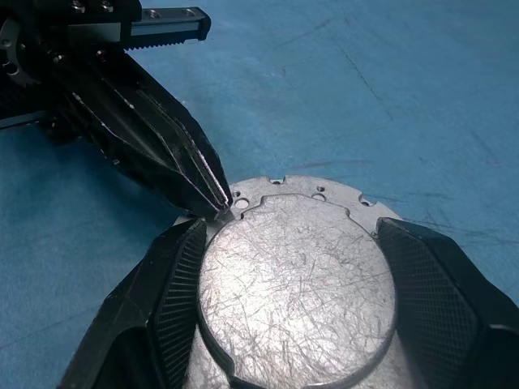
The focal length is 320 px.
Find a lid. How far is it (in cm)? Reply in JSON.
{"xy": [296, 287], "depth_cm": 8.6}
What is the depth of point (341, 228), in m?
0.10
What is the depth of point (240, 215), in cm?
10.5
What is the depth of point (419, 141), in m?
0.18
